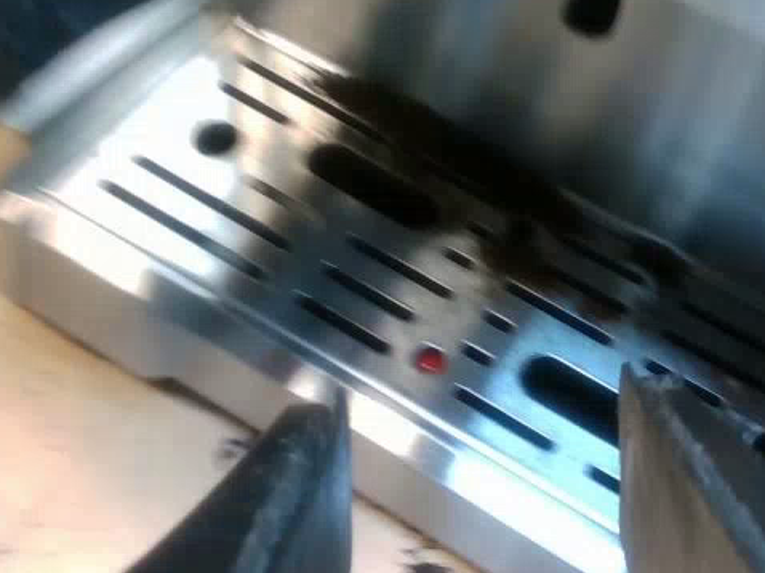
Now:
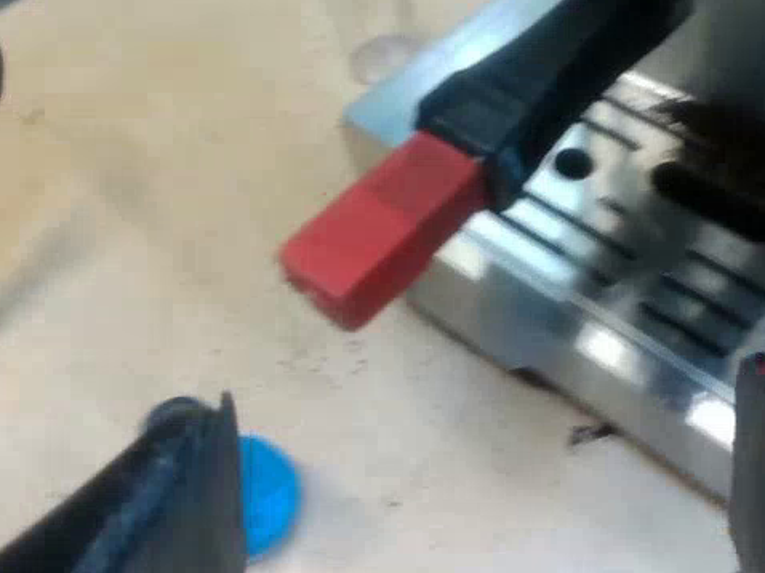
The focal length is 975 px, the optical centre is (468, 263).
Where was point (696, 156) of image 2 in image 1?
[356, 135]
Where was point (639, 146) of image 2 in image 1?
[291, 121]
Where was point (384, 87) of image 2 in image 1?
out of view
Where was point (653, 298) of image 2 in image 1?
[309, 291]
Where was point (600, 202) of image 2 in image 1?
[249, 183]
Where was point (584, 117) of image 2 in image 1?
[227, 83]
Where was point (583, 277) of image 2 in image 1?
[230, 270]
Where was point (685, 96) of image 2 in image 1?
[343, 71]
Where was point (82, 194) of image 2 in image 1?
out of view
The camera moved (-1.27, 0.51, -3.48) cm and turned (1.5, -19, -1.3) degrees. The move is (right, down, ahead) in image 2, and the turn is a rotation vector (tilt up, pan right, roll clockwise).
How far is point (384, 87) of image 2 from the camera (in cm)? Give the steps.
Same point in image 1: out of view, so can't triangulate
Depth: about 45.8 cm
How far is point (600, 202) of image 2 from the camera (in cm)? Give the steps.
Same point in image 1: (249, 183)
Lens distortion: small
Corrected for the turn = (249, 183) rotated by (-1.5, 19, 1.3) degrees = (578, 209)
Parallax in x = 578 - 600 = -22 px
Pixels from centre = 578 - 468 = 110 px
Depth = (focal length * move right - pixels from centre * move ahead) / parallax = (975 * (-1.27) - 110 * (-3.48)) / (-22) = (-1238.25 - (-382.8)) / (-22) = -855.45 / (-22) = 38.9 cm
